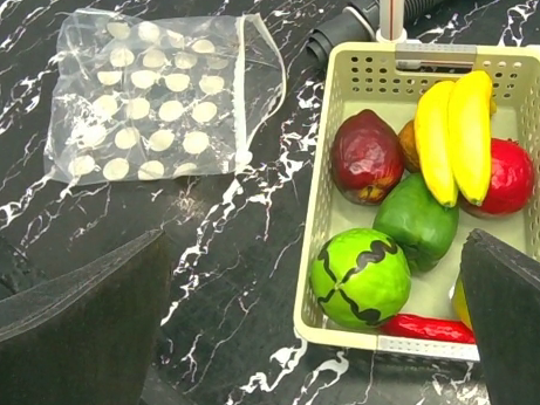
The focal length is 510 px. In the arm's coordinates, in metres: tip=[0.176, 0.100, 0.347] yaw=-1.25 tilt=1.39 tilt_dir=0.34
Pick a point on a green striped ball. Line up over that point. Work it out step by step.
Green striped ball: pixel (360, 276)
Spot straight below the gripper: (350, 384)
Offset right in the picture ≈ 0.015 m
Offset up in the picture ≈ 0.061 m
Picture right, in the arm's axes = (cos(yaw), sin(yaw)) = (cos(-1.25), sin(-1.25)) = (0.315, -0.949)
Picture up, in the arm's axes = (-sin(yaw), cos(yaw)) = (0.949, 0.315)
Move = offset right · picture right + offset up · picture up = 0.015 · (0.315, -0.949) + 0.061 · (0.949, 0.315) = (0.063, 0.005) m
Target = tip + move = (0.176, 0.100) + (0.063, 0.005) = (0.239, 0.105) m
Distance to move = √(0.063² + 0.005²) = 0.063 m
Lined up before moving (within 0.02 m)? 0.063 ≥ 0.02, so no
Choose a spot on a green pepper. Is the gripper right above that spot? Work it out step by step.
Green pepper: pixel (418, 220)
Spot straight below the gripper: (350, 384)
Offset right in the picture ≈ 0.066 m
Offset up in the picture ≈ 0.120 m
Picture right, in the arm's axes = (cos(yaw), sin(yaw)) = (cos(-1.25), sin(-1.25)) = (0.315, -0.949)
Picture up, in the arm's axes = (-sin(yaw), cos(yaw)) = (0.949, 0.315)
Move = offset right · picture right + offset up · picture up = 0.066 · (0.315, -0.949) + 0.120 · (0.949, 0.315) = (0.135, -0.025) m
Target = tip + move = (0.176, 0.100) + (0.135, -0.025) = (0.311, 0.075) m
Distance to move = √(0.135² + (-0.025)²) = 0.137 m
Lined up (within 0.02 m)? 0.137 ≥ 0.02, so no
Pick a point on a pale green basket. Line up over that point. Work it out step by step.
Pale green basket: pixel (316, 226)
Spot straight below the gripper: (350, 384)
Offset right in the picture ≈ -0.021 m
Offset up in the picture ≈ 0.123 m
Picture right, in the arm's axes = (cos(yaw), sin(yaw)) = (cos(-1.25), sin(-1.25)) = (0.315, -0.949)
Picture up, in the arm's axes = (-sin(yaw), cos(yaw)) = (0.949, 0.315)
Move = offset right · picture right + offset up · picture up = -0.021 · (0.315, -0.949) + 0.123 · (0.949, 0.315) = (0.110, 0.059) m
Target = tip + move = (0.176, 0.100) + (0.110, 0.059) = (0.286, 0.159) m
Distance to move = √(0.110² + 0.059²) = 0.125 m
Lined up before moving (within 0.02 m)? 0.125 ≥ 0.02, so no
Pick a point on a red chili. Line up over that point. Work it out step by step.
Red chili: pixel (428, 328)
Spot straight below the gripper: (350, 384)
Offset right in the picture ≈ 0.069 m
Offset up in the picture ≈ 0.039 m
Picture right, in the arm's axes = (cos(yaw), sin(yaw)) = (cos(-1.25), sin(-1.25)) = (0.315, -0.949)
Picture up, in the arm's axes = (-sin(yaw), cos(yaw)) = (0.949, 0.315)
Move = offset right · picture right + offset up · picture up = 0.069 · (0.315, -0.949) + 0.039 · (0.949, 0.315) = (0.059, -0.053) m
Target = tip + move = (0.176, 0.100) + (0.059, -0.053) = (0.235, 0.047) m
Distance to move = √(0.059² + (-0.053)²) = 0.079 m
Lined up before moving (within 0.02 m)? 0.079 ≥ 0.02, so no
